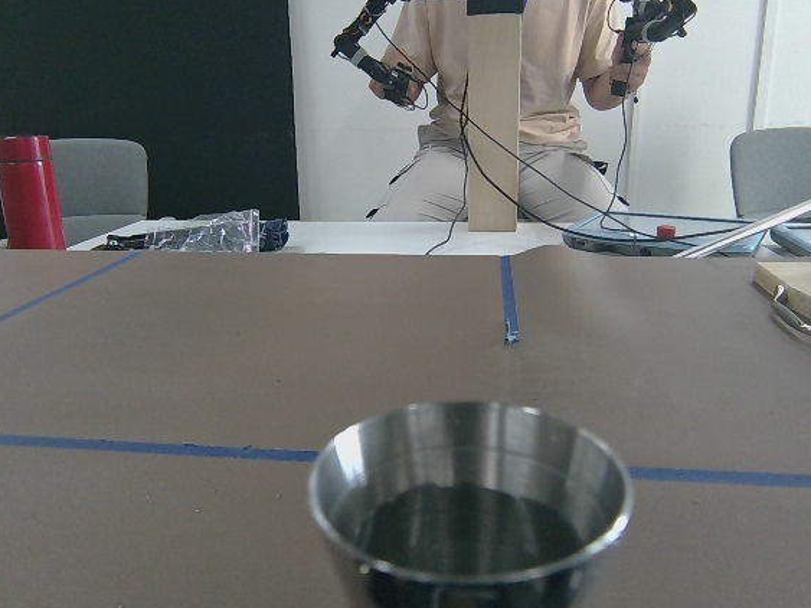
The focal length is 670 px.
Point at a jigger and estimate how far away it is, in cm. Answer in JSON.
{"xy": [454, 509], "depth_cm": 11.9}
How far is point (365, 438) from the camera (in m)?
0.12
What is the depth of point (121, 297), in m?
0.59
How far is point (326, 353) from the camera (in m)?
0.45
